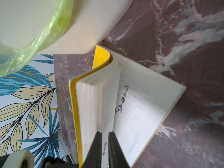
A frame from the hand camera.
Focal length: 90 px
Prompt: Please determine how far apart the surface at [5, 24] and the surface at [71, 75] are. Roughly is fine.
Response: 0.25 m

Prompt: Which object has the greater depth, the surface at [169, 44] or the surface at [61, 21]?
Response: the surface at [169, 44]

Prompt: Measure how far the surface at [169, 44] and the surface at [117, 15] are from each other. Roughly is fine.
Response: 0.07 m

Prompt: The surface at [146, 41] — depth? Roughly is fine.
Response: 0.12 m

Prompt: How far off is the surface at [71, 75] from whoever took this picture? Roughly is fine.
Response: 0.32 m

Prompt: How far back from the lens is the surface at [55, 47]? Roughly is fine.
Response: 0.13 m

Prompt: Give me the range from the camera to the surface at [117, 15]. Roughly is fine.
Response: 0.12 m

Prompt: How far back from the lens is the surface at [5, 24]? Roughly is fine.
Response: 0.08 m

